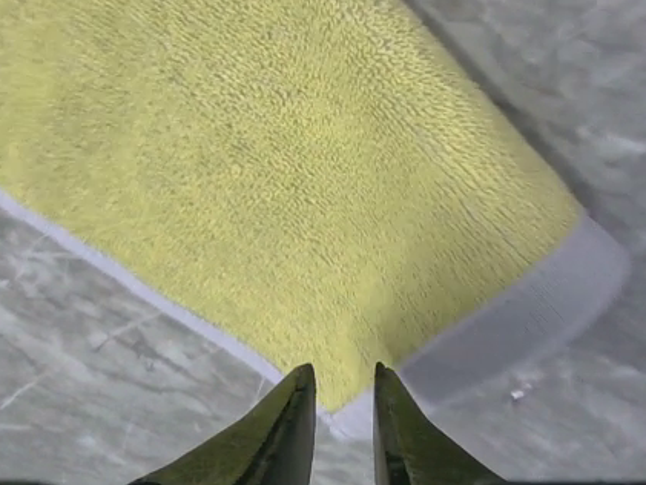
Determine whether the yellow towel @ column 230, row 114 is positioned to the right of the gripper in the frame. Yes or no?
no
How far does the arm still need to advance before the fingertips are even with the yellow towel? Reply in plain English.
Approximately 5.7cm.
